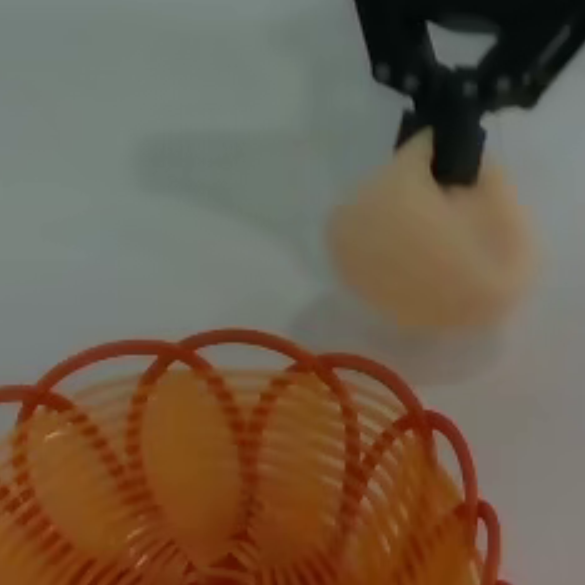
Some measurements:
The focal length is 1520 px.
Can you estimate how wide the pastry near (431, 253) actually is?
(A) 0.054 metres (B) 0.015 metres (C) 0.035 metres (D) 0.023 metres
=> (A)
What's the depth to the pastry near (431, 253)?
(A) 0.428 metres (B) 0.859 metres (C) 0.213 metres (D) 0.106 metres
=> (A)
